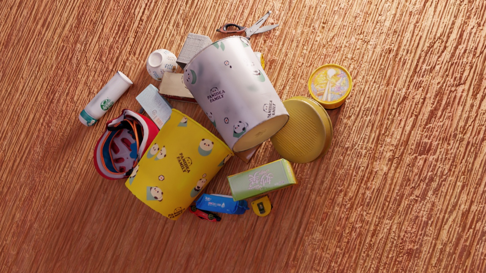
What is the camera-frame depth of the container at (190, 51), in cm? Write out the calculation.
Opposite edges: (177, 63), (207, 36)
Actual size parallel to the image plane ≈ 13.7 cm
Apparent size = sqrt((207 - 177)^2 + (63 - 36)^2) = 40 px
Focal length ≈ 350 px
Depth = focal length * actual size / apparent size = 350 * 13.7 / 40 = 119.9 cm
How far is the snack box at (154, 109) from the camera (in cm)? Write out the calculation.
Opposite edges: (143, 90), (167, 120)
Actual size parallel to the image plane ≈ 13.3 cm
Apparent size = sqrt((167 - 143)^2 + (120 - 90)^2) = 38 px
Depth = focal length * actual size / apparent size = 350 * 13.3 / 38 = 122.5 cm
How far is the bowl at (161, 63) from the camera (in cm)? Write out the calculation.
Opposite edges: (160, 48), (160, 80)
Actual size parallel to the image plane ≈ 11.3 cm
Apparent size = 80 - 48 = 32 px
Depth = focal length * actual size / apparent size = 350 * 11.3 / 32 = 123.6 cm
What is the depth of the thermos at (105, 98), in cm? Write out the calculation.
Opposite edges: (126, 76), (82, 123)
Actual size parallel to the image plane ≈ 23.3 cm
Apparent size = sqrt((126 - 82)^2 + (123 - 76)^2) = 64 px
Depth = focal length * actual size / apparent size = 350 * 23.3 / 64 = 127.4 cm
